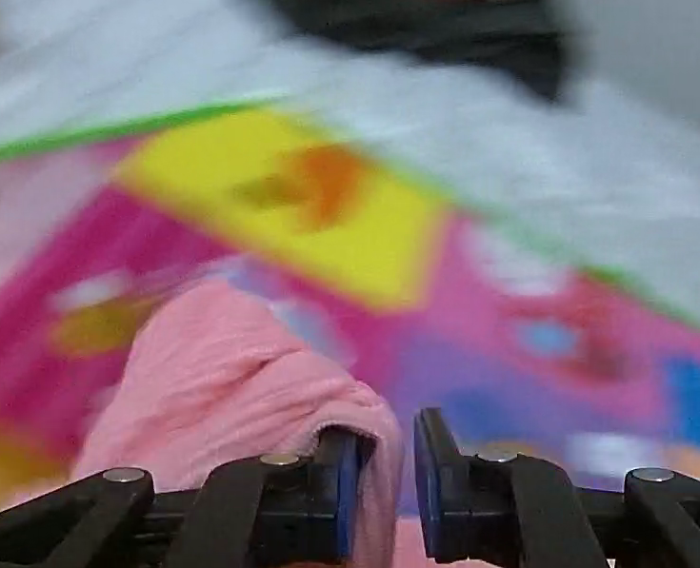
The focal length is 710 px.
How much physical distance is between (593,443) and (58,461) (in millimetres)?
300

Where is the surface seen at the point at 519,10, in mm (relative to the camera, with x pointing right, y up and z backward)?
(222, 361, -878)

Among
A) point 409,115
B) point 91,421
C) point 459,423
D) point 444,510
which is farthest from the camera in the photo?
point 409,115

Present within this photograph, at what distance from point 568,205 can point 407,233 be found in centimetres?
24.5

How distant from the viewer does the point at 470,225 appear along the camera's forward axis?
52.2 centimetres

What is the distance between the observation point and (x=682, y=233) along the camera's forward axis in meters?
0.729

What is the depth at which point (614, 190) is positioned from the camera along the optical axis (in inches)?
29.24

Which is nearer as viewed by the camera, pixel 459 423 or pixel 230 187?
pixel 459 423

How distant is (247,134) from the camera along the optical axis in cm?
49.1

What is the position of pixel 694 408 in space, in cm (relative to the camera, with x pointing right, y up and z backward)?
(24.8, -9.3, -47.0)

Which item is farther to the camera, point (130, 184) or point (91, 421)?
point (130, 184)

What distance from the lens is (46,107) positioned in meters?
0.453

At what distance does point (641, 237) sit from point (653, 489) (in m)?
0.641

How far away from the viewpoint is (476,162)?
2.146 ft

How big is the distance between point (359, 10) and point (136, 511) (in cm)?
71.4

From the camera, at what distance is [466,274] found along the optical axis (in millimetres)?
483

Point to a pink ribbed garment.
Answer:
(229,378)

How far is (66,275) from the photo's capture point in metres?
0.353
